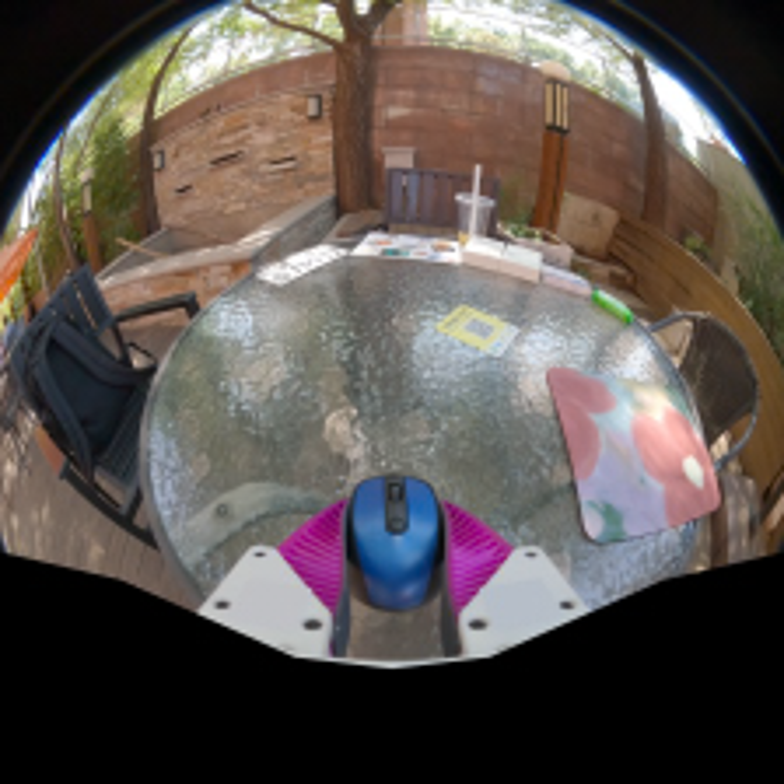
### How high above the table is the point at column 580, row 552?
0.0 centimeters

